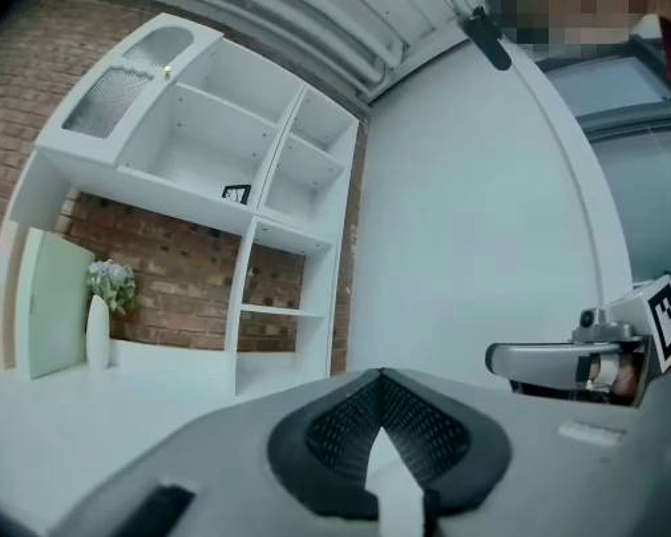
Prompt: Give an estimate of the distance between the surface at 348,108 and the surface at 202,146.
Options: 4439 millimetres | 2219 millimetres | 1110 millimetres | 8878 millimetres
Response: 1110 millimetres

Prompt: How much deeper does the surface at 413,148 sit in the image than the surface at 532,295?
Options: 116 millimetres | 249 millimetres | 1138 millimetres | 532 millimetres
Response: 532 millimetres

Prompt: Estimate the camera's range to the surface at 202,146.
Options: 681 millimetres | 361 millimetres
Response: 681 millimetres

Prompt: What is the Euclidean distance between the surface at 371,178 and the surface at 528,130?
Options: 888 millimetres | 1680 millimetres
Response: 888 millimetres

